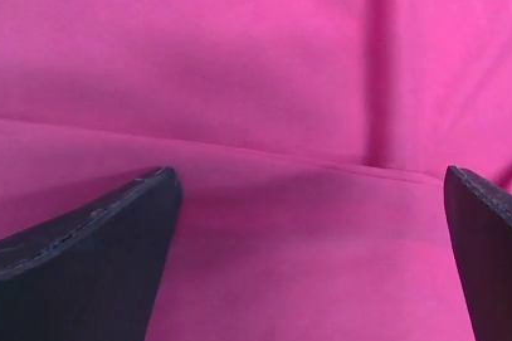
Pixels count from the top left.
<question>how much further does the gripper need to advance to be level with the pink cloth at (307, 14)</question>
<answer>0.06 m</answer>
